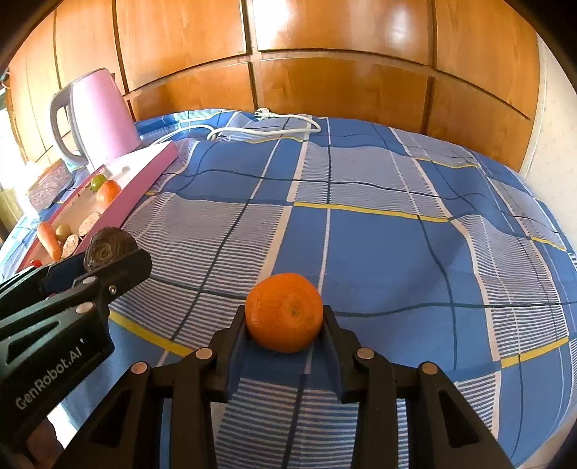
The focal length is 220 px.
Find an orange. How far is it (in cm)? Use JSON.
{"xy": [283, 308], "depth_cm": 9.6}
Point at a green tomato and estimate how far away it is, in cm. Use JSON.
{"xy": [99, 179], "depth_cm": 25.7}
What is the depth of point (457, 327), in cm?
10.2
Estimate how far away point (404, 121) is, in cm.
37.0
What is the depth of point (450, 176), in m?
0.240
